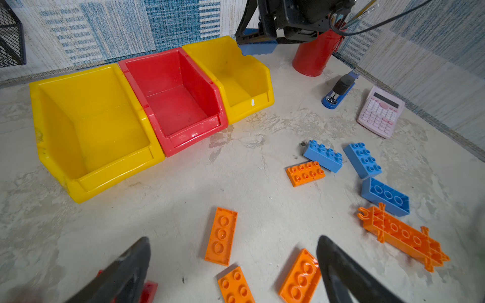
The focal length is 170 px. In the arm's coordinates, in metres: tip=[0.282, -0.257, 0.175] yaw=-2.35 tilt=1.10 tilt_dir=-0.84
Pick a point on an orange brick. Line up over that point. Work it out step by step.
Orange brick: at (306, 173)
Spot straight below the gripper: (218, 264)
Error right in the image ≈ 0.149 m
Error up in the image ≈ 0.126 m
Image right, in the arm's axes = (cos(yaw), sin(yaw)) = (cos(-2.35), sin(-2.35)) = (-0.703, -0.711)
Image up, in the arm's axes = (-sin(yaw), cos(yaw)) = (0.711, -0.703)
Move = error right × image right + error up × image up = 0.149 × (-0.703, -0.711) + 0.126 × (0.711, -0.703) = (-0.015, -0.195) m
Target = tip + move = (0.282, -0.257) + (-0.015, -0.195) = (0.267, -0.452) m
Length of the move = √((-0.015)² + (-0.195)²) = 0.196 m
Lined up before the move (within 0.02 m)? 0.196 ≥ 0.02, so no
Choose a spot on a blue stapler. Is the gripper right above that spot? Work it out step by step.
Blue stapler: at (338, 90)
Spot straight below the gripper: (218, 264)
Error right in the image ≈ 0.259 m
Error up in the image ≈ 0.308 m
Image right, in the arm's axes = (cos(yaw), sin(yaw)) = (cos(-2.35), sin(-2.35)) = (-0.703, -0.711)
Image up, in the arm's axes = (-sin(yaw), cos(yaw)) = (0.711, -0.703)
Move = error right × image right + error up × image up = 0.259 × (-0.703, -0.711) + 0.308 × (0.711, -0.703) = (0.037, -0.401) m
Target = tip + move = (0.282, -0.257) + (0.037, -0.401) = (0.319, -0.658) m
Length of the move = √(0.037² + (-0.401)²) = 0.403 m
Lined up (within 0.02 m)? 0.403 ≥ 0.02, so no
